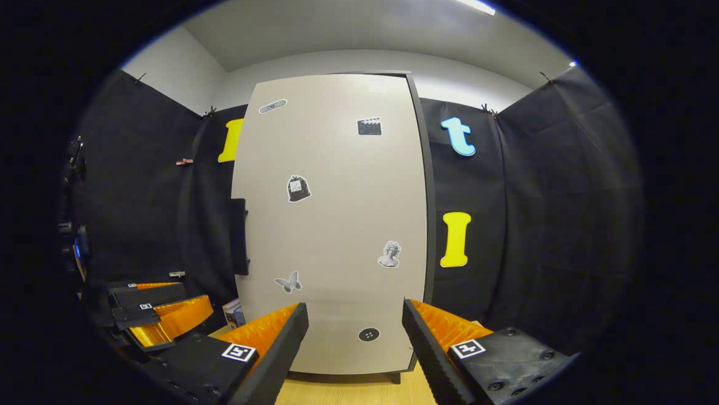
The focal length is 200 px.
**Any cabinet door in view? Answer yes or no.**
Yes.

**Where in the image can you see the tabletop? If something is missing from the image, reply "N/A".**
N/A

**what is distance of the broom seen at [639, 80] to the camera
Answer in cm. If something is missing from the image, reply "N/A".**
N/A

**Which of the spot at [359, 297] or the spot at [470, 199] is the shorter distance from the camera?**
spot at [359, 297]

